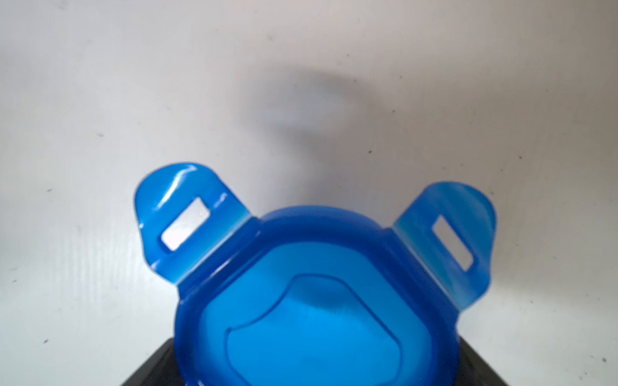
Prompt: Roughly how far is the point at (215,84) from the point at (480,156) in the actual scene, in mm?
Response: 120 mm.

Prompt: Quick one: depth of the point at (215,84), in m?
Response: 0.125 m.

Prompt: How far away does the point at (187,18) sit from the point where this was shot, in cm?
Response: 12.1 cm.

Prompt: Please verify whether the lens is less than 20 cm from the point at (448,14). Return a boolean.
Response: True

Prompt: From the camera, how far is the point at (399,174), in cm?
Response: 12.8 cm.

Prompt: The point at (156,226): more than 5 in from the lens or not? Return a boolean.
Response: False

